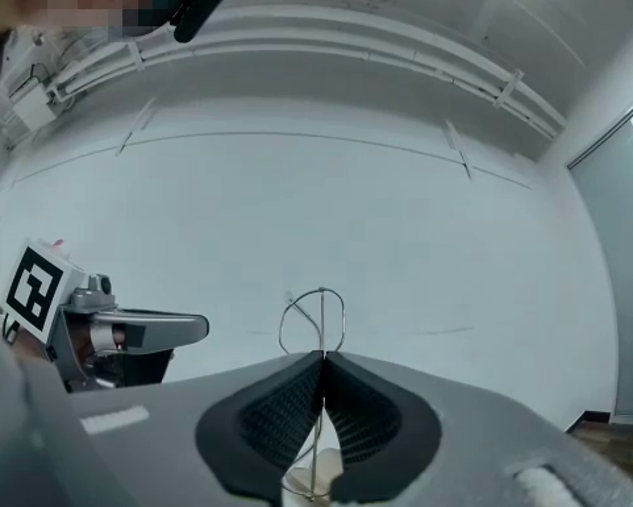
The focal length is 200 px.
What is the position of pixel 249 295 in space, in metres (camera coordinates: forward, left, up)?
(0.767, 0.269, -0.167)

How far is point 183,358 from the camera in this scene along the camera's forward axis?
658 millimetres

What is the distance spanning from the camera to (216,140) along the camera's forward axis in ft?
3.417

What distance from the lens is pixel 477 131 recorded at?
4.389 ft

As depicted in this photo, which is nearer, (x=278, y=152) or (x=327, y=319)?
(x=327, y=319)

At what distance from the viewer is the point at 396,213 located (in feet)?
3.071

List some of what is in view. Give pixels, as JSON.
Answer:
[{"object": "glasses", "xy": [320, 316]}]

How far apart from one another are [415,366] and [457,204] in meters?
0.909

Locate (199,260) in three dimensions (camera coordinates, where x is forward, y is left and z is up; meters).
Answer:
(0.804, 0.511, -0.027)

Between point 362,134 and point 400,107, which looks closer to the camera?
point 362,134

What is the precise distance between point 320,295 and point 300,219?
0.353 meters

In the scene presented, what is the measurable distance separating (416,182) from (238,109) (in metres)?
1.247

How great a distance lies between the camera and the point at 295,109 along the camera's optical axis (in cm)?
118.9

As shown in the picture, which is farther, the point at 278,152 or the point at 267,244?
the point at 278,152

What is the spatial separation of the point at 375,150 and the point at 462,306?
96.7 centimetres

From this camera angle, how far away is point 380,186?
0.990m

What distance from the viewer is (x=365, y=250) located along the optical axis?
0.858 metres

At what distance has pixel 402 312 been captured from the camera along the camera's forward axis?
76.8 cm
